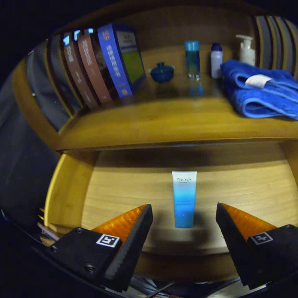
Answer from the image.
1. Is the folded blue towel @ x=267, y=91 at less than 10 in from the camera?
Yes
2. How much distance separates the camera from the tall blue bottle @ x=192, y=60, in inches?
About 10.9 in from the camera.
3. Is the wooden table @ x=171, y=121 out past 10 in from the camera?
No
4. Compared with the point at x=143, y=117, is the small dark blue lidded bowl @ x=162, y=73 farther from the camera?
Yes
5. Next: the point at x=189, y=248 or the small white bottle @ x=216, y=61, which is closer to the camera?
The point at x=189, y=248 sits closer.
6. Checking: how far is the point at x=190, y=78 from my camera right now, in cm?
It's 33.4 cm away.
